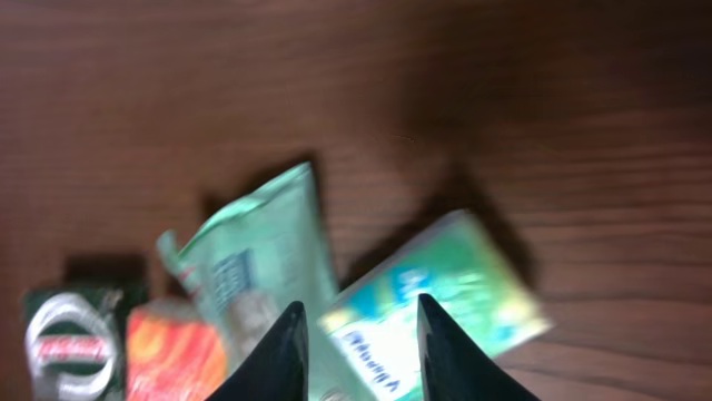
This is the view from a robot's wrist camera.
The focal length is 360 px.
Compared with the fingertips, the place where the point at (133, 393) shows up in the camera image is lower.
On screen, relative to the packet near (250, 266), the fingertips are lower.
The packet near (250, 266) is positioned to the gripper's left.
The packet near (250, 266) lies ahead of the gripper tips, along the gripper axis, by 0.049 metres.
